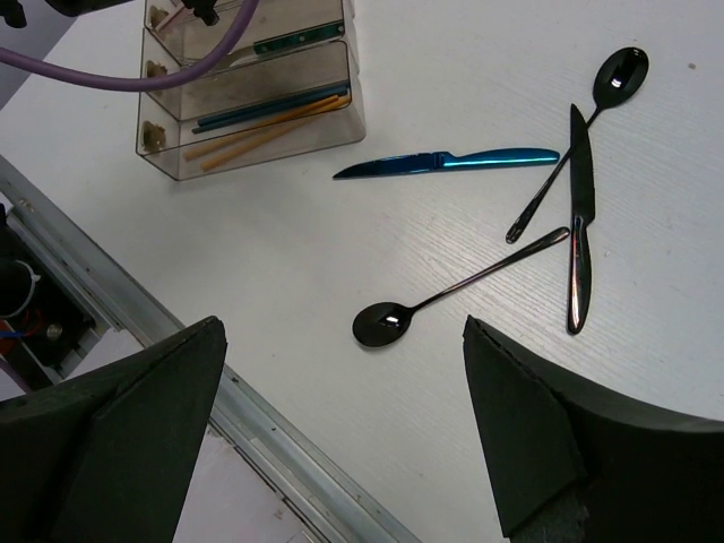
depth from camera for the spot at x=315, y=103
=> About 481 millimeters from the camera.
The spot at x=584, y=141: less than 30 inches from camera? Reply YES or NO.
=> YES.
